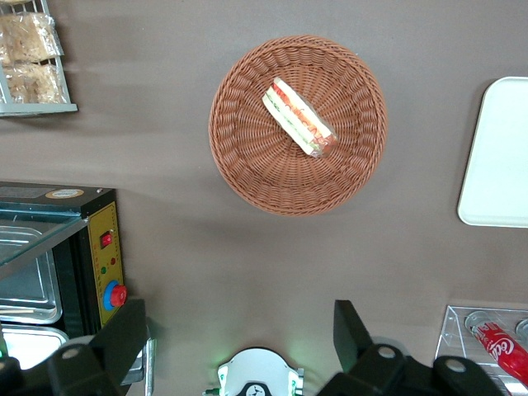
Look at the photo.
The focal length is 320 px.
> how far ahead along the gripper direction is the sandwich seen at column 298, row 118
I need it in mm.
340 millimetres
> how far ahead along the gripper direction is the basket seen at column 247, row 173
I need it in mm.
441 millimetres
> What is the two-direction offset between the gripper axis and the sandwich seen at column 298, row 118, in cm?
right by 6.2 centimetres and up by 12.3 centimetres
